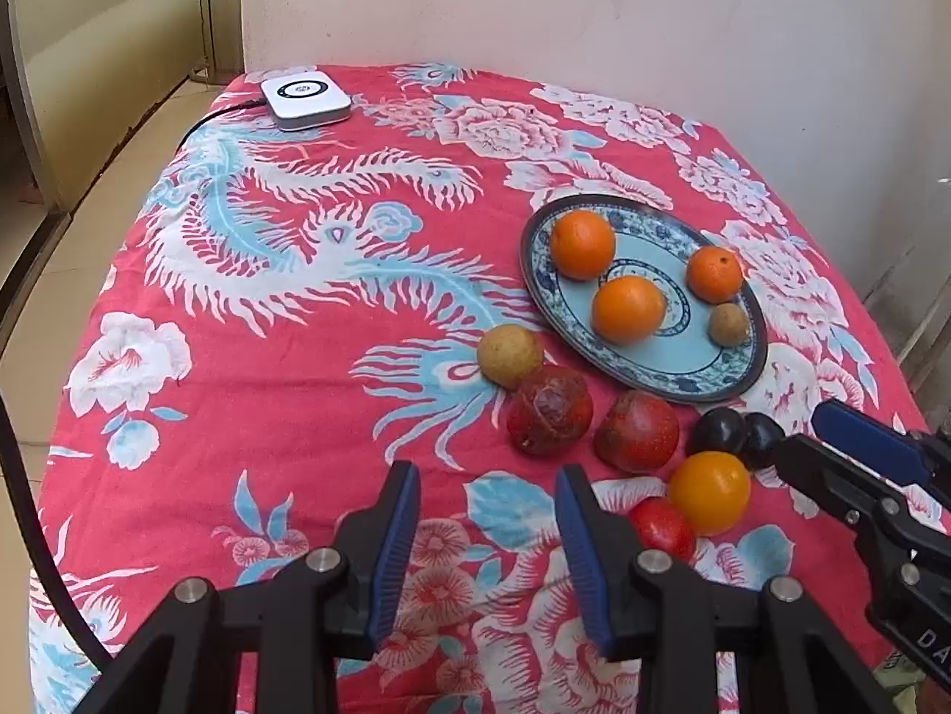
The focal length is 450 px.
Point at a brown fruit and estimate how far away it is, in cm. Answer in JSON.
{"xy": [511, 355], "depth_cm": 17.1}
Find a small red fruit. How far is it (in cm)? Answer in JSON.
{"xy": [663, 528], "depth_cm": 13.4}
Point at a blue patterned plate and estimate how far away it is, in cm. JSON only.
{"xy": [716, 372], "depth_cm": 20.8}
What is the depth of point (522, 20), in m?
0.35
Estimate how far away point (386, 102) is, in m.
0.33
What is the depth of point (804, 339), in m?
0.25
